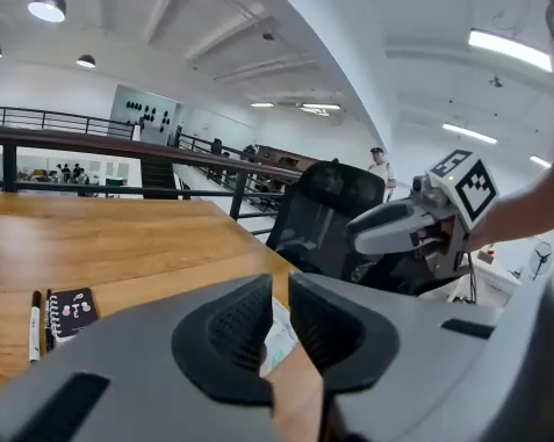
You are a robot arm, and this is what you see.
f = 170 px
The spot at (x=124, y=246) closer than the spot at (x=330, y=191)? True or false? -> true
Estimate how far from the lens the spot at (x=375, y=63) is. Measure in m. Digits only. -> 1.78
the depth at the spot at (x=444, y=171)? Measure in m. Digits only. -> 0.17
